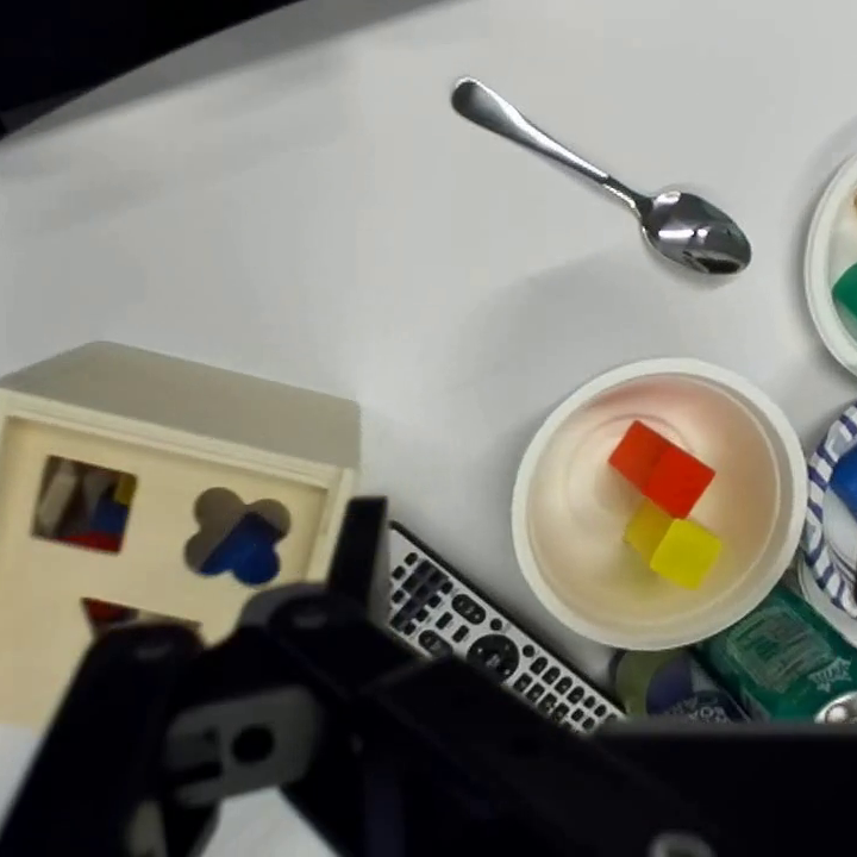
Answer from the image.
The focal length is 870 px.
### Would a 4.8 cm slot accommodate the yellow block at [685, 552] widthwise? Write 1 for yes and 0 for no.
1

### What's the straight distance from the remote at [511, 648] over to the spoon at [695, 230]?
A string stretched from the remote at [511, 648] to the spoon at [695, 230] would measure 24.9 cm.

